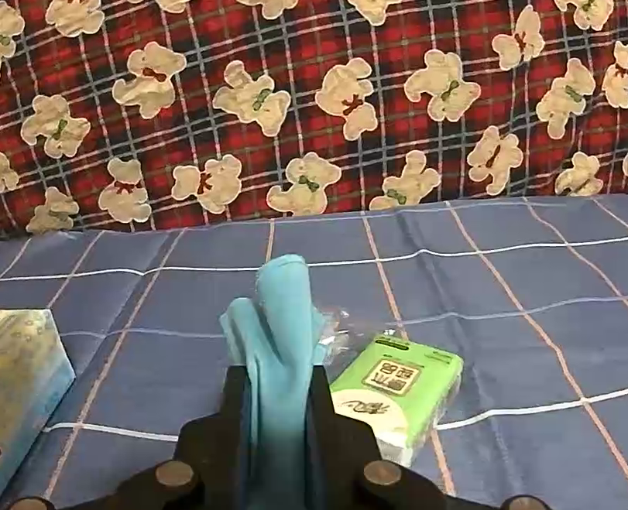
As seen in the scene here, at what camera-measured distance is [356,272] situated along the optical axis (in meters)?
0.37

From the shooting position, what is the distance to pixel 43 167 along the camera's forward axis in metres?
0.43

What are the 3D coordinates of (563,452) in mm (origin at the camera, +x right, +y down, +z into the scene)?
(121, 93, 191)

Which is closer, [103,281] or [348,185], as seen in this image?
[103,281]

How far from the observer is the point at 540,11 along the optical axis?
39.8 cm

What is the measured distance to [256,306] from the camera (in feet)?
0.42

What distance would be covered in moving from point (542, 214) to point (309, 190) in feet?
0.79

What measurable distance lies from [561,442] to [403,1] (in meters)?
0.39

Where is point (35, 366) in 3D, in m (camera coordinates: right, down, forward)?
(-0.146, 0.059, 0.215)

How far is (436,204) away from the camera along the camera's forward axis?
1.563 feet

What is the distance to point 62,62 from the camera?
38.1cm

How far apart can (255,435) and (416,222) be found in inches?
14.25

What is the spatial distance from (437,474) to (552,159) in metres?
0.40

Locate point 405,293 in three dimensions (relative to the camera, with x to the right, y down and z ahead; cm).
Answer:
(6.5, 2.7, 33.3)

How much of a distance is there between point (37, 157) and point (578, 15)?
1.933ft

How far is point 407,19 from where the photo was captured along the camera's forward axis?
15.99 inches

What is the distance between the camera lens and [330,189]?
0.48 m

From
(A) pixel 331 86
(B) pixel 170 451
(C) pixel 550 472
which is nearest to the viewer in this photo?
(C) pixel 550 472

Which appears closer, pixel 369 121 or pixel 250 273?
pixel 250 273

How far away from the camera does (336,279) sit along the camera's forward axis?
35.9cm

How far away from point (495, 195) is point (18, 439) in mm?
483

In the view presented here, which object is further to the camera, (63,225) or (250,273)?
(63,225)

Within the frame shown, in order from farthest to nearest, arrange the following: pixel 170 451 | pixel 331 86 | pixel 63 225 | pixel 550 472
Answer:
pixel 63 225 → pixel 331 86 → pixel 170 451 → pixel 550 472
